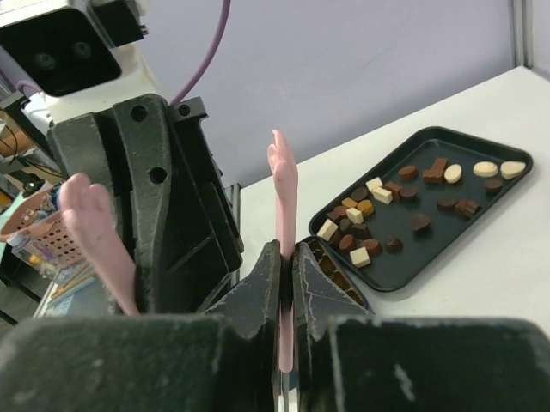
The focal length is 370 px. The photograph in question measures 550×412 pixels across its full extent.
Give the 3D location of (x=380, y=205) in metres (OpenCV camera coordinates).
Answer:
(0.196, -0.001, 0.682)

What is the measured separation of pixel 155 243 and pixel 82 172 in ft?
0.18

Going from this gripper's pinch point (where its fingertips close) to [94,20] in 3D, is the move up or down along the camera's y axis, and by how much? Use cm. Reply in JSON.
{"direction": "up", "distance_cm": 10.4}

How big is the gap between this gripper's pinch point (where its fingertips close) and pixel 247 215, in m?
0.71

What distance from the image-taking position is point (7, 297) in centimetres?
266.9

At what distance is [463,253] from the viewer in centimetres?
53.5

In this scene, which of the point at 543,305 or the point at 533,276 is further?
the point at 533,276

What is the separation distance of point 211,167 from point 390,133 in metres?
0.70

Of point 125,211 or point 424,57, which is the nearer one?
point 125,211

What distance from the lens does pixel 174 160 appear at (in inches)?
7.28

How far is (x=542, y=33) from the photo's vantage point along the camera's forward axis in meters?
0.71

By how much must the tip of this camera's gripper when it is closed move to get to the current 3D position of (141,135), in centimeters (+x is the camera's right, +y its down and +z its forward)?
(-6.6, -5.0, 2.3)

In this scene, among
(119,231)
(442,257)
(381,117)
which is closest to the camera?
(119,231)

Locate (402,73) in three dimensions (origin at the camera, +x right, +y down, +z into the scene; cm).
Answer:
(28.7, -29.8, 82.0)

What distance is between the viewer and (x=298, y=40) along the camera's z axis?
0.76 m

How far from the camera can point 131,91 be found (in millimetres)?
195

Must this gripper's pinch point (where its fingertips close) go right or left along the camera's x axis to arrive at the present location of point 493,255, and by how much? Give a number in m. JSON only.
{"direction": "right", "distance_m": 0.305}

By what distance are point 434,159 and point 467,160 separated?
2.44 inches

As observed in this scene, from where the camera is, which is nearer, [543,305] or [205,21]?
[543,305]

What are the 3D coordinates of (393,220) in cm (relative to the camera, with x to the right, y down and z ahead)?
(20.8, 2.5, 64.3)

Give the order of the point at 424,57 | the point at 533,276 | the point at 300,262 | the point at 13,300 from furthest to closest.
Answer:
1. the point at 13,300
2. the point at 424,57
3. the point at 533,276
4. the point at 300,262

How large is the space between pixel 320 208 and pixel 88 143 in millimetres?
609

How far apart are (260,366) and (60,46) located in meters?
0.19

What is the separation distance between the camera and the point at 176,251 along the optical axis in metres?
0.17

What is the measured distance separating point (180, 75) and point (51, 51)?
655 mm

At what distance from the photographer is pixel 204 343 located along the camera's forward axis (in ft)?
0.11

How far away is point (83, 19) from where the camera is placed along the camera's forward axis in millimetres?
171
